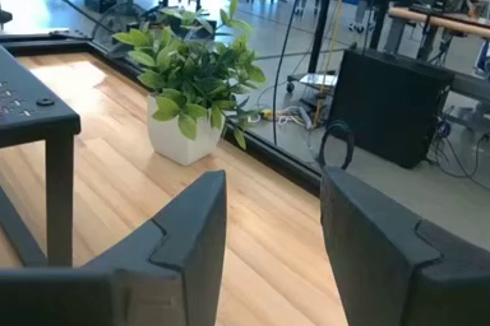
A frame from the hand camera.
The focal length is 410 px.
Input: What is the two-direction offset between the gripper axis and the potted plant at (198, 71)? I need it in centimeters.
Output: 5.2 centimeters to the left, then 5.0 centimeters down.
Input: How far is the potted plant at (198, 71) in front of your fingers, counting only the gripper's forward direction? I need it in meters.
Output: 0.307 meters.
